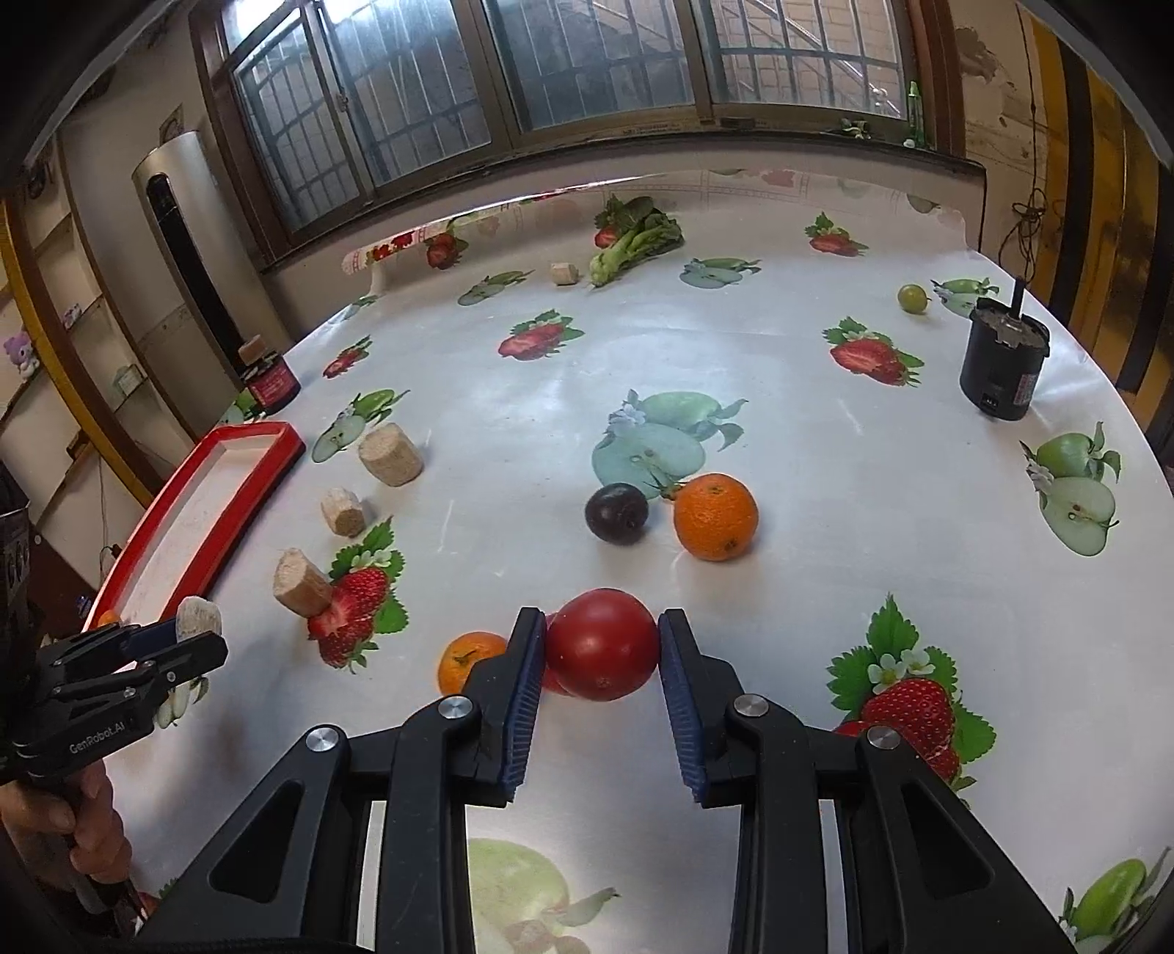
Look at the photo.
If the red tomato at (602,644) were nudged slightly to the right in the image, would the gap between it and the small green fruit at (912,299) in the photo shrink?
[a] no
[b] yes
b
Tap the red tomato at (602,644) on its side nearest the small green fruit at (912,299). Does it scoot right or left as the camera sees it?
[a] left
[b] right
a
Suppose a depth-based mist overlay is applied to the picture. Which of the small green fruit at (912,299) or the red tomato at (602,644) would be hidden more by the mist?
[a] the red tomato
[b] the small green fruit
b
